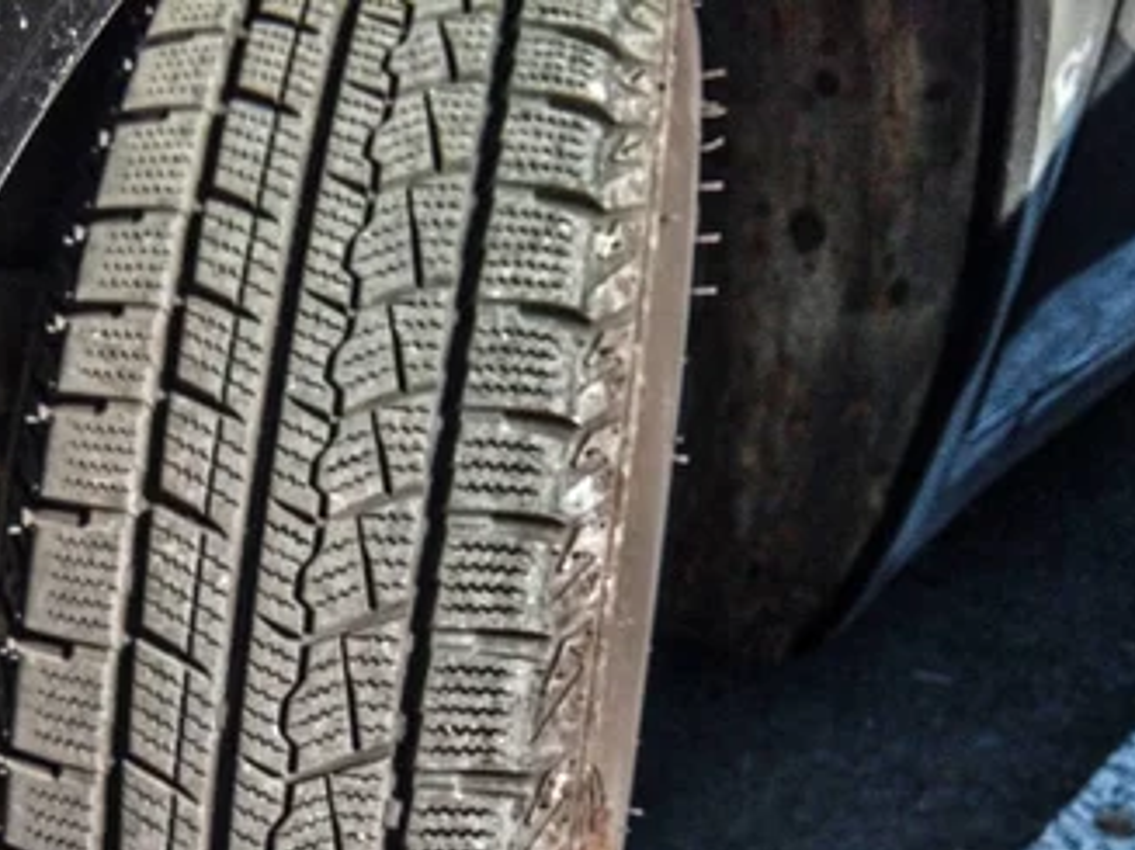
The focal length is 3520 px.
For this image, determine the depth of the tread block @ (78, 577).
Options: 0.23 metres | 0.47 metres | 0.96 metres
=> 0.96 metres
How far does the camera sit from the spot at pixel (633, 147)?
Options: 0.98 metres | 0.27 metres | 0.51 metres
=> 0.98 metres
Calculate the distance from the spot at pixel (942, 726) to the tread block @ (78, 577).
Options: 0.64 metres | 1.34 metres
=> 0.64 metres
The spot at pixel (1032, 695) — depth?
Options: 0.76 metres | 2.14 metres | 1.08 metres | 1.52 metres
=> 1.52 metres
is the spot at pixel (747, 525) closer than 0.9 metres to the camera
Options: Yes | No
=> No
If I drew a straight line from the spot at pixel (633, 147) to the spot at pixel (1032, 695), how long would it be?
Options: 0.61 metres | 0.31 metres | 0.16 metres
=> 0.61 metres
